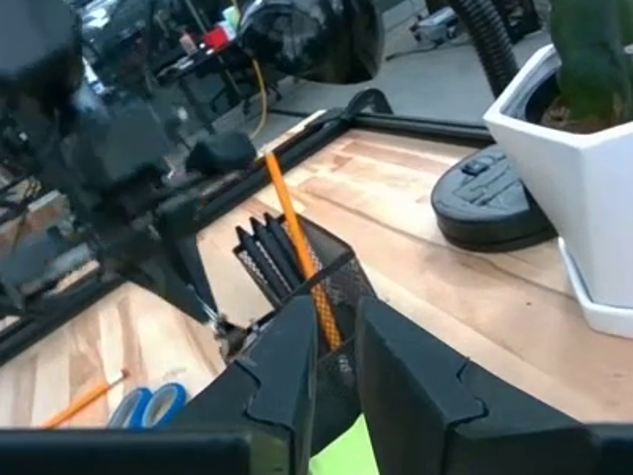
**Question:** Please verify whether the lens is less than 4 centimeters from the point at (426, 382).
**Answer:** No.

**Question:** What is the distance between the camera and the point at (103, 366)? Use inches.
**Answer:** 21 inches from the camera.

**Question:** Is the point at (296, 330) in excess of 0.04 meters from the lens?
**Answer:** Yes.

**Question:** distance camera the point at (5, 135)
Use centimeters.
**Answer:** It's roughly 28 centimeters from the lens.

